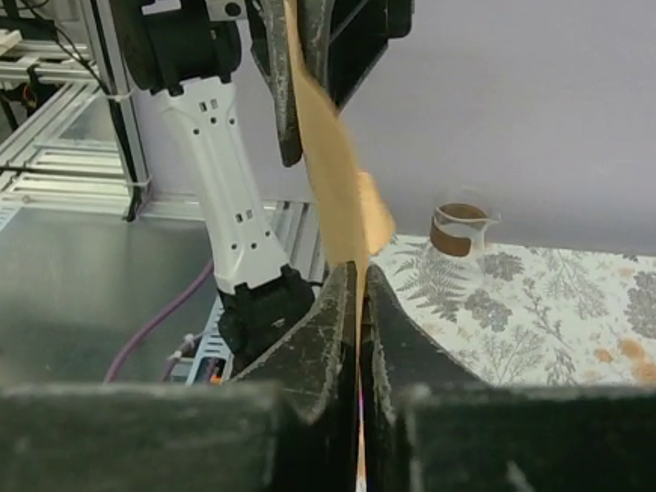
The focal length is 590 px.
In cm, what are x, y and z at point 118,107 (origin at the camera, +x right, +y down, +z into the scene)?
(-28.2, -18.7, 80.4)

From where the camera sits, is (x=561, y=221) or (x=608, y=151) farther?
(x=561, y=221)

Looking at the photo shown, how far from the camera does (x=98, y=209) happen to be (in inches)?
35.34

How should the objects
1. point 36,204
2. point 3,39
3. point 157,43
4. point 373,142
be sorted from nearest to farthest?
point 157,43 < point 373,142 < point 36,204 < point 3,39

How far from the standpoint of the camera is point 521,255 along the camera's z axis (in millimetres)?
824

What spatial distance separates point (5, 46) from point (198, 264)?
2.637 feet

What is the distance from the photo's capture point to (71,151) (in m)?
1.01

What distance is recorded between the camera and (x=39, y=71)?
122.0 centimetres

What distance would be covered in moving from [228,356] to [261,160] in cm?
30.9

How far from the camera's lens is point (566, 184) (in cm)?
83.5

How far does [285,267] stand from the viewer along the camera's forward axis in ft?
1.90

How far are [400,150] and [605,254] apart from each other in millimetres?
329

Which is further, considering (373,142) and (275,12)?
(373,142)

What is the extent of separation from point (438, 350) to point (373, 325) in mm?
15

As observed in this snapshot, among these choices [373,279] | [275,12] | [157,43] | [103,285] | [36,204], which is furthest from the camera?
[36,204]

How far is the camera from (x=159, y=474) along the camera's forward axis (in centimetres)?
3.2

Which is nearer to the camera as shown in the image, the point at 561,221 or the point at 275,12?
the point at 275,12

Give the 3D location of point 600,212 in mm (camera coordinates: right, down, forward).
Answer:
(409, -50, 857)

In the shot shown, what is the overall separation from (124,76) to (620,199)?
71.9 cm

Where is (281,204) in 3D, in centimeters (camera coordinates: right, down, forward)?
(-7.1, -6.4, 91.2)

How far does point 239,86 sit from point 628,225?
60.9 cm

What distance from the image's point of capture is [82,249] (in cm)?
83.4

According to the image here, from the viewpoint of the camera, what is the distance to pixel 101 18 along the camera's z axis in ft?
2.37
